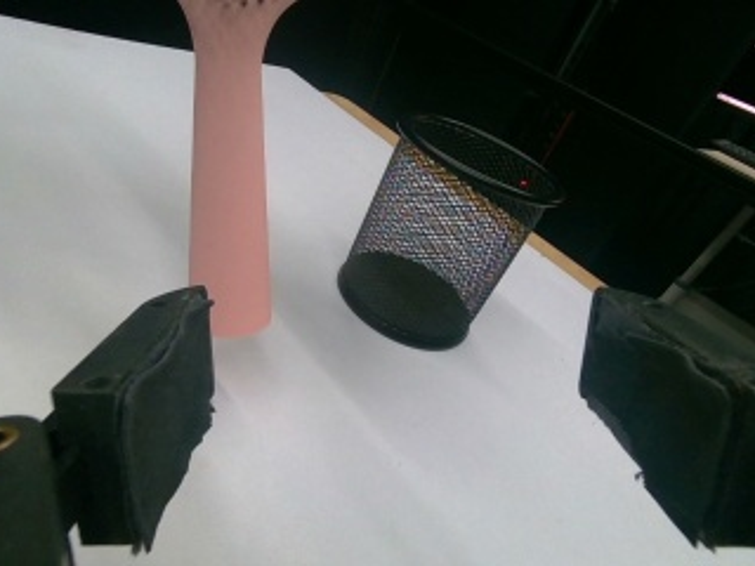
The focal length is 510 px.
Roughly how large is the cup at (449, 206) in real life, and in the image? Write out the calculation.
True span ≈ 12.7 cm
Opposite edges: (370, 326), (495, 139)
Span in pixels = √((495 − 370)² + (326 − 139)²) = 225 px
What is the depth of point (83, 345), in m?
0.196
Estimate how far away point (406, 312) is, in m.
0.265
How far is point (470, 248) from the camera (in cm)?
24.3
